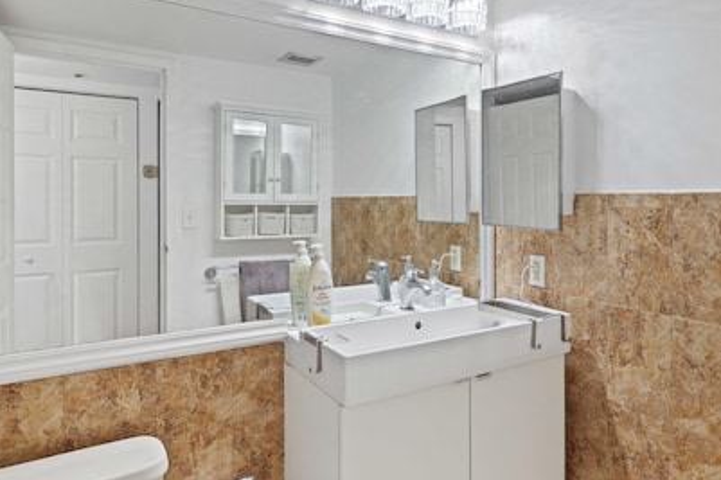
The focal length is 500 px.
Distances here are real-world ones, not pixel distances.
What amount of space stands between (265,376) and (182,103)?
0.83 meters

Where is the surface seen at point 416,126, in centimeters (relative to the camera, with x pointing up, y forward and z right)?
(43, 183, 21)

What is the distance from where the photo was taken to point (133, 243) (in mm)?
1363

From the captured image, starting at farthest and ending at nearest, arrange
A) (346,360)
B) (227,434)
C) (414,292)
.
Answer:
(414,292) > (227,434) > (346,360)

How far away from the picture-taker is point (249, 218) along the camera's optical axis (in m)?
1.51

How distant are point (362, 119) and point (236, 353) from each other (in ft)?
2.79

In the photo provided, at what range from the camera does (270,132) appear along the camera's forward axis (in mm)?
1523

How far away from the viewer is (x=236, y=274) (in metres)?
1.51

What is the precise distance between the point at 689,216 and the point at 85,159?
1.60 meters

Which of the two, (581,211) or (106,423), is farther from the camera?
(581,211)

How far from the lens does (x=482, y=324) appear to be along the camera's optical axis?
1775 millimetres

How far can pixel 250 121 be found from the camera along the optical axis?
1.48 m

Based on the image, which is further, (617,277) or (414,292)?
(414,292)

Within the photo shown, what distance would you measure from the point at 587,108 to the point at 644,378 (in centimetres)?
85

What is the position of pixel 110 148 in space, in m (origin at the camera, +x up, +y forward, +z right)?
(0.24, 1.31, -0.64)

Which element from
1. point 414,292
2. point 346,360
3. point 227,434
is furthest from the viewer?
point 414,292

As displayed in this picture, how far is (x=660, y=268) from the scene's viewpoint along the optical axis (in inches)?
54.5

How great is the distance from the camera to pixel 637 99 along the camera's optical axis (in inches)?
55.9

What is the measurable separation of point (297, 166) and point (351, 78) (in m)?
0.36

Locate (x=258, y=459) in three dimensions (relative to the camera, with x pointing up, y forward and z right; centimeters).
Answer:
(-64, 153, -30)

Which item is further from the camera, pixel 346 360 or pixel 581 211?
pixel 581 211

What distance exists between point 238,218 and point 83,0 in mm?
678

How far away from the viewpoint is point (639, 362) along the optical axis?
1464mm
